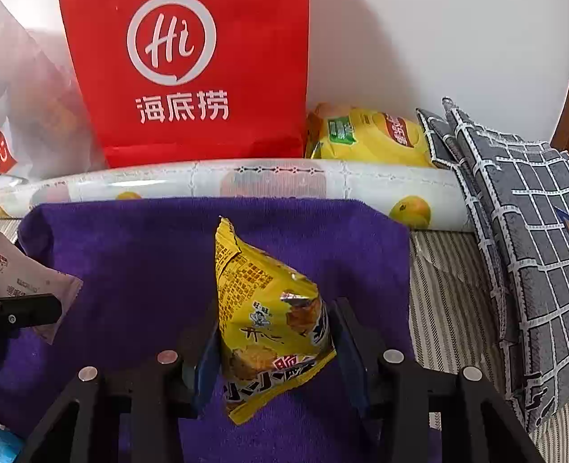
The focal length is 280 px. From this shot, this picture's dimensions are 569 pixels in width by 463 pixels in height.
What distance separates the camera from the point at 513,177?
0.711 feet

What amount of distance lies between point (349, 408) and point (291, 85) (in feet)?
0.75

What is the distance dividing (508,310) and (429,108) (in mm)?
282

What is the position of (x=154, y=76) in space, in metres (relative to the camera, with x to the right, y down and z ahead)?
(-0.112, -0.136, 0.194)

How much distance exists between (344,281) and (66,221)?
26.5 cm

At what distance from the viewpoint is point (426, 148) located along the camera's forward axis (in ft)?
0.91

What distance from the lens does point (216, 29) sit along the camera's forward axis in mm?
165

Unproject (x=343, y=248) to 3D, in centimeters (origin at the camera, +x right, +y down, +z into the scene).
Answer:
(4.5, 1.3, 20.4)

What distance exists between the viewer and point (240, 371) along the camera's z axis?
0.09 m

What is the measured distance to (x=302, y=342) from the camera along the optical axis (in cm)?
9.4

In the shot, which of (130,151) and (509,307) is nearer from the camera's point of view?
(509,307)

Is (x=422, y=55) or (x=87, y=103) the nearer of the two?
(x=87, y=103)

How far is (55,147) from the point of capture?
22.8 cm

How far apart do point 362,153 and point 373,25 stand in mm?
172

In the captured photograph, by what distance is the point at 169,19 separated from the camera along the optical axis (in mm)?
156

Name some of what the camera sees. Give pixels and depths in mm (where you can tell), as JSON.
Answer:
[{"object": "white sachet", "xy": [24, 281]}, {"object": "yellow chip bag", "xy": [369, 138], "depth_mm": 265}, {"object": "printed roll", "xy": [239, 187], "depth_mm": 213}, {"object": "purple towel", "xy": [141, 263], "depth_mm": 205}, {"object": "red paper bag", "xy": [194, 57], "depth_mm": 182}, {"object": "checked grey cushion", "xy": [544, 236]}]

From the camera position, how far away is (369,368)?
74 mm

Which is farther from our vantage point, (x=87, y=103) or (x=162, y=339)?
(x=87, y=103)
